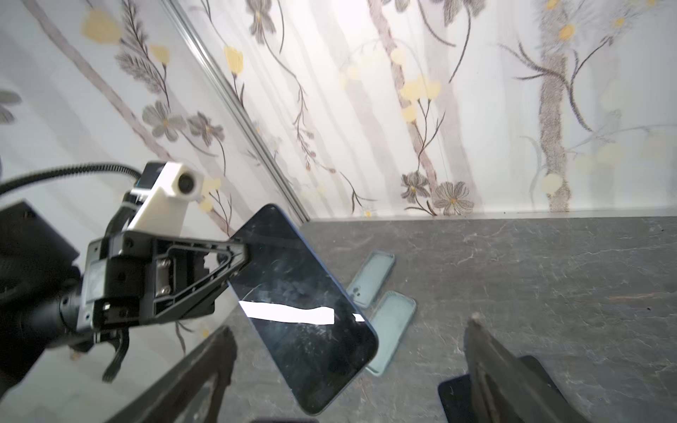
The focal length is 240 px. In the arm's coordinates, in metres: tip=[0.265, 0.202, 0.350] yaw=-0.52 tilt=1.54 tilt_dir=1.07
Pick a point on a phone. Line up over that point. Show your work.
Phone: at (316, 332)
Where the gripper would land: below the picture
Gap right in the picture ≈ -0.051 m
Gap up in the picture ≈ 0.055 m
Picture right, in the arm's axes = (cos(yaw), sin(yaw)) = (cos(-0.52), sin(-0.52)) = (0.868, -0.497)
Picture up, in the arm's axes = (-sin(yaw), cos(yaw)) = (0.497, 0.868)
Move = gap right × picture right + gap up × picture up = -0.051 × (0.868, -0.497) + 0.055 × (0.497, 0.868) = (-0.017, 0.073) m
Target = tip + move = (0.265, 0.202) + (-0.017, 0.073) = (0.248, 0.275) m
Length of the move = √((-0.017)² + 0.073²) = 0.075 m
Already lined up (within 0.02 m)? 0.075 ≥ 0.02, so no
